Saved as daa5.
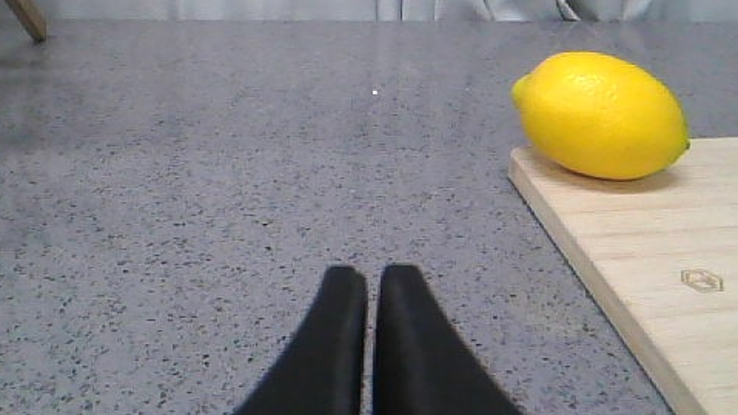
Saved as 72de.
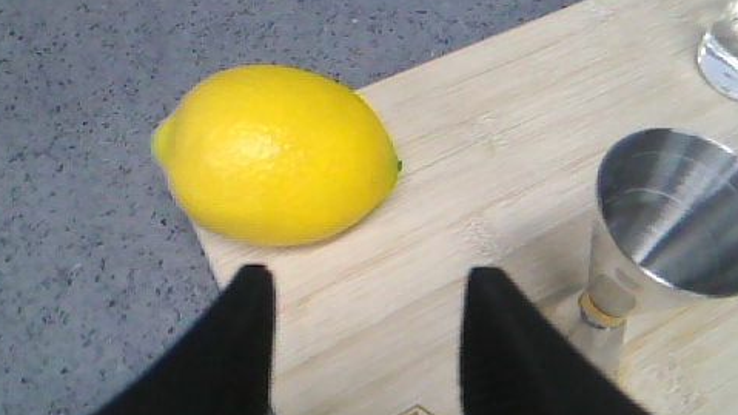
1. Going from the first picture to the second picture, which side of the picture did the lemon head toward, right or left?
left
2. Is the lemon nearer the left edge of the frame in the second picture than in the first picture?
yes
